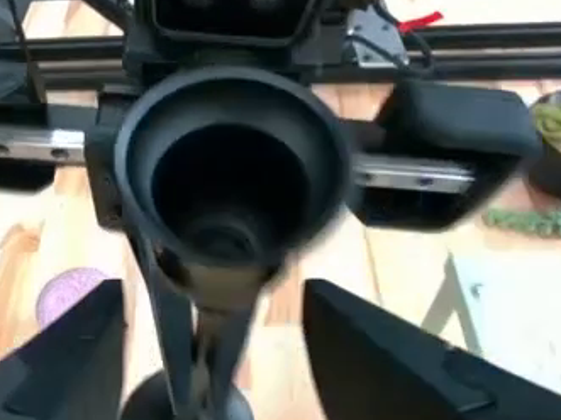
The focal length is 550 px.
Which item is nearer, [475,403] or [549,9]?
[475,403]

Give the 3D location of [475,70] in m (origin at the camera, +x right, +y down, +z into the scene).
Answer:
(0.194, -0.143, 0.610)

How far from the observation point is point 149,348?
0.398 metres

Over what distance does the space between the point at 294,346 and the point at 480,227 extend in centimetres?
19.5

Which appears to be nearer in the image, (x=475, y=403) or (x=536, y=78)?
(x=475, y=403)

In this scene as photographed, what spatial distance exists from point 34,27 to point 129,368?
460 mm

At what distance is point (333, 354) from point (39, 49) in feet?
1.973

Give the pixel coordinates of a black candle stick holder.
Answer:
(224, 192)

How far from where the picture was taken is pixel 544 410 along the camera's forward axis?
6.5 centimetres

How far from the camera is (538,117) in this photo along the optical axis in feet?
1.590

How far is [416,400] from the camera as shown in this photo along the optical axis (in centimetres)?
7.1

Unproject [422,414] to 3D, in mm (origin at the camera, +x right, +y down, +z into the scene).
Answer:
(16, 24, 69)

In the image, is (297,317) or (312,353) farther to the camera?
(297,317)

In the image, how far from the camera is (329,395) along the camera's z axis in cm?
9.5

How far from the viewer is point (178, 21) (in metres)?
0.140

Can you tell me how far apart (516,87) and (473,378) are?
596 mm

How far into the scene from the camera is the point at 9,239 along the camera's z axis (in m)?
0.446

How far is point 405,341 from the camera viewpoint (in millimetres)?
81
